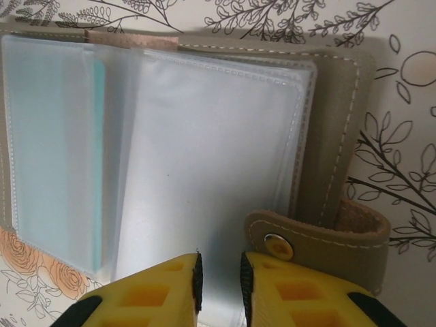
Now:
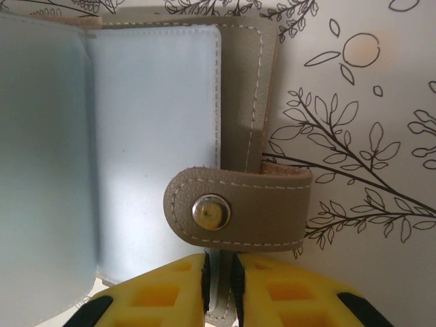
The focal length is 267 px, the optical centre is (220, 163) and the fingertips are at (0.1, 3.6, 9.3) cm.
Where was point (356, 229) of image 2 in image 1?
[397, 250]
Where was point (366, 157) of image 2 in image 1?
[415, 178]
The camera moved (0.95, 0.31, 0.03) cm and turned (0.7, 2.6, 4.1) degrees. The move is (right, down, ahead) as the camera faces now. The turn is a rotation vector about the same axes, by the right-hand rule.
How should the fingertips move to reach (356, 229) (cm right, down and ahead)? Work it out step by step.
Same point in image 1: (397, 250)
Lens distortion: small
With the camera's turn undone = (397, 250) rotated by (-0.7, -2.6, -4.1) degrees = (386, 239)
Disparity in x = 386 - 356 = 30 px
Pixels from centre = 386 - 220 = 166 px
Depth = (focal length × move right - pixels from centre × move ahead) / disparity = (267 × 0.95 - 166 × 0.03) / 30 = (253.65 - 4.98) / 30 = 248.67 / 30 = 8.3 cm
Right of the camera = (x - centre x) × depth / focal length = (356 - 220) × 8.3 / 267 = 4.2 cm
Down from the camera = (y - centre y) × depth / focal length = (229 - 163) × 8.3 / 267 = 2.1 cm
From the fingertips = (right, down, depth) - fingertips = (4.2, 2.1, 8.3) - (0.1, 3.6, 9.3) = (4.1, -1.5, -1.0) cm
Between the fingers? maybe
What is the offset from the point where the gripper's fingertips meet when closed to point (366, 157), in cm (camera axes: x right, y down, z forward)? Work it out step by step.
Same point in image 1: (415, 178)
Lens distortion: small
With the camera's turn undone = (415, 178) rotated by (-0.7, -2.6, -4.1) degrees = (398, 168)
Disparity in x = 398 - 366 = 32 px
Pixels from centre = 398 - 220 = 178 px
Depth = (focal length × move right - pixels from centre × move ahead) / disparity = (267 × 0.95 - 178 × 0.03) / 32 = (253.65 - 5.34) / 32 = 248.31 / 32 = 7.8 cm
Right of the camera = (x - centre x) × depth / focal length = (366 - 220) × 7.8 / 267 = 4.3 cm
Down from the camera = (y - centre y) × depth / focal length = (157 - 163) × 7.8 / 267 = -0.2 cm
From the fingertips = (right, down, depth) - fingertips = (4.3, -0.2, 7.8) - (0.1, 3.6, 9.3) = (4.2, -3.8, -1.5) cm
Between the fingers? no
